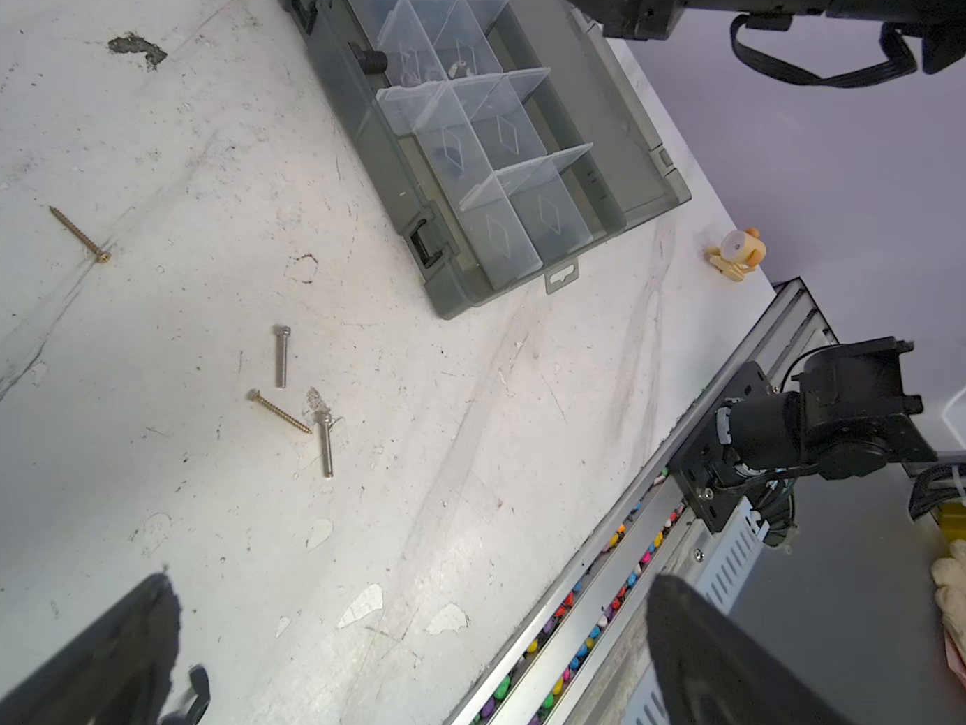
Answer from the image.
* **the silver screw at (284, 331) lateral side relative to the gripper:** left
* **fingertip approach offset of the silver screw at (284, 331) (centimeters):** 20.2
* **the brass screw at (102, 255) along-axis offset from the jaw tips (centimeters):** 19.2
* **lateral correction for the brass screw at (102, 255):** left
* **the brass screw at (102, 255) above/below tool axis (wrist cam) (centimeters; count down as positive):** -0.7
